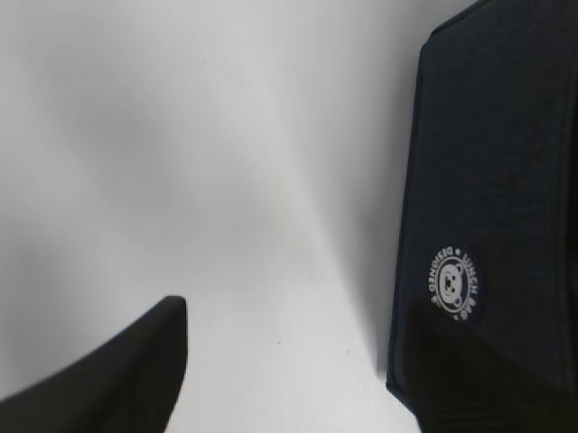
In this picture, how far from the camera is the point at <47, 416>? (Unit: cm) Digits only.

6.3

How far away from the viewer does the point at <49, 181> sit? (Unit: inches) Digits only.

10.8

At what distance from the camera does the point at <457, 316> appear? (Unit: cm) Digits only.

21.8

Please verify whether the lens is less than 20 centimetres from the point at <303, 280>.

no

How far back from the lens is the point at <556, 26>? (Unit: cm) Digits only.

18.8

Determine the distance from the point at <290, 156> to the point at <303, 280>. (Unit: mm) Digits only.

81

